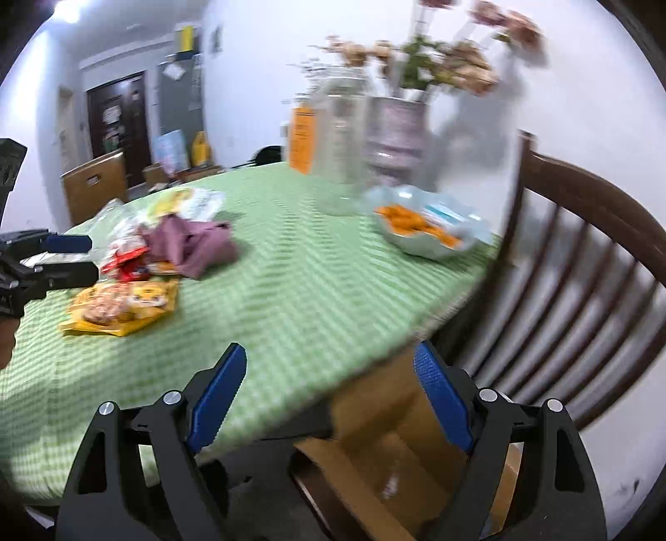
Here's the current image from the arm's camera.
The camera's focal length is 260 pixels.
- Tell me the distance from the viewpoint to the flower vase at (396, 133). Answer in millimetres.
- 419 millimeters
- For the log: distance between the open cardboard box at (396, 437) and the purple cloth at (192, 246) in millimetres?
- 488 millimeters
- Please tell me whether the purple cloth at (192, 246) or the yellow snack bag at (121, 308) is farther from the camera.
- the purple cloth
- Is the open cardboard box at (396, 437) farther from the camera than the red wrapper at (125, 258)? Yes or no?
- yes
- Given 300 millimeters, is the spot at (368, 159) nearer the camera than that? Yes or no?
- no
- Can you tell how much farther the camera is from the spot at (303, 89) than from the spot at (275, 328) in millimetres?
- 547 millimeters
